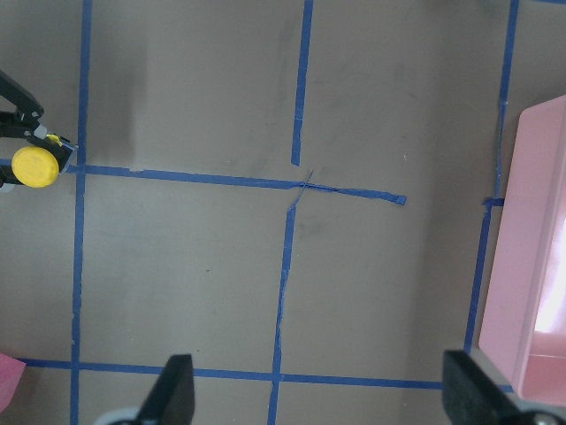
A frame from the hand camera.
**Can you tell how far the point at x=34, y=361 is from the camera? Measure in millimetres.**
491 millimetres from the camera.

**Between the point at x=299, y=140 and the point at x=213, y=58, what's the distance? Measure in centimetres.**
About 13.1 centimetres apart.

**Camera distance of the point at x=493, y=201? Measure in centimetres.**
Its depth is about 48.8 centimetres.

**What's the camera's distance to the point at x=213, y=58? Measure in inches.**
Its depth is about 18.0 inches.

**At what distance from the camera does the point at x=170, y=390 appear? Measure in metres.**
0.120 metres from the camera.

